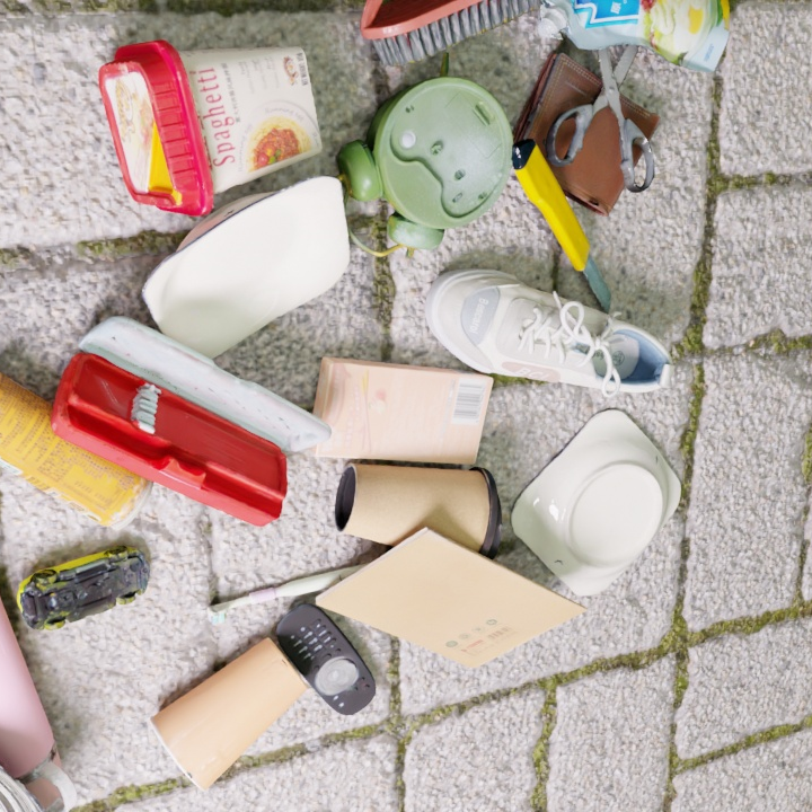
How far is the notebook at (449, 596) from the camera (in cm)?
93.9
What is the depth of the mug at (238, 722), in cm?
90.3
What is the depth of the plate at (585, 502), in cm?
102.4
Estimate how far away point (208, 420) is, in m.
0.746
